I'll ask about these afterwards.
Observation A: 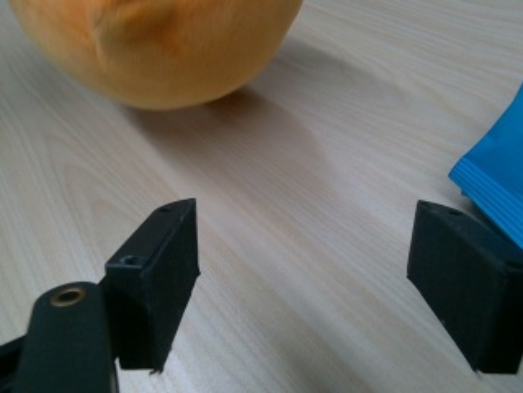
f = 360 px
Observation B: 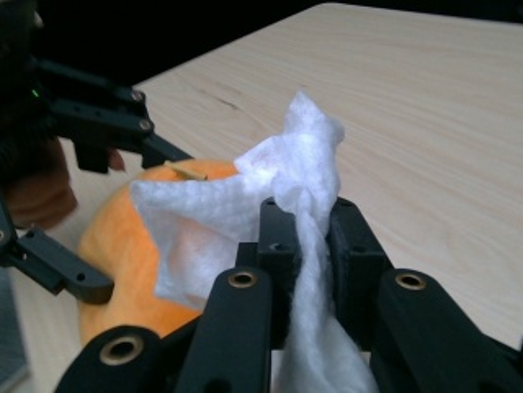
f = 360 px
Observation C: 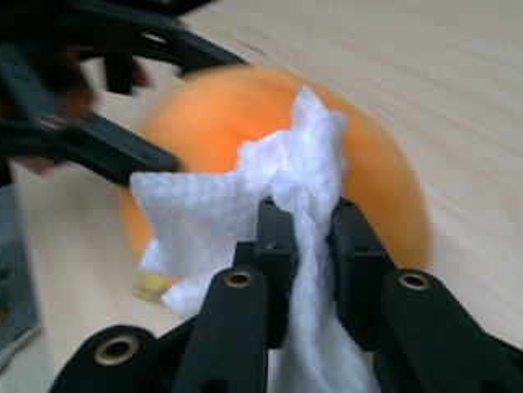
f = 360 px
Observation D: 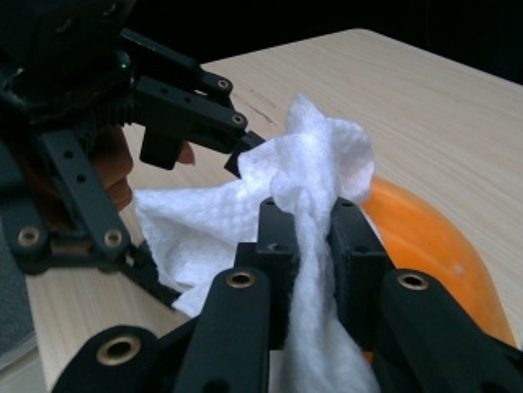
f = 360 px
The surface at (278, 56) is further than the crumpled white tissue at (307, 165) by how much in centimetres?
45.3 cm
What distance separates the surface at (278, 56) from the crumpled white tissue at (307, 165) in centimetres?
50.0 cm
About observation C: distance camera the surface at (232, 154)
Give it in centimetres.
12.1 cm
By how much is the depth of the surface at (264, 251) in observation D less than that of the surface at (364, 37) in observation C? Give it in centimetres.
27.4 cm
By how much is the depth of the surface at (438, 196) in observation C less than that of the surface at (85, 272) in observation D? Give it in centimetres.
4.9 cm
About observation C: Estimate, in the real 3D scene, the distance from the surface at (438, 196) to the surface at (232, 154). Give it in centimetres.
14.1 cm
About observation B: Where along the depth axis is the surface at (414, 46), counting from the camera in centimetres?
44.1 cm
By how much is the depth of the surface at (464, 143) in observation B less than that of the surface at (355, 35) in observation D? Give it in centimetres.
33.9 cm
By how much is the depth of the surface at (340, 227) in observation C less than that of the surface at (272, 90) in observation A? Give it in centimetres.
14.8 cm
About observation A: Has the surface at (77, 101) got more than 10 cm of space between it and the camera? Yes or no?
yes
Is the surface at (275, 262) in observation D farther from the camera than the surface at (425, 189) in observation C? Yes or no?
no
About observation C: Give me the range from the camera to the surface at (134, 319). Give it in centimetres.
19.5 cm
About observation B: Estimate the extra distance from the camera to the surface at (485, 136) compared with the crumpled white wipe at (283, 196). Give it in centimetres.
19.3 cm
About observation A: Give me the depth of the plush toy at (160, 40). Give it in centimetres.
14.5 cm
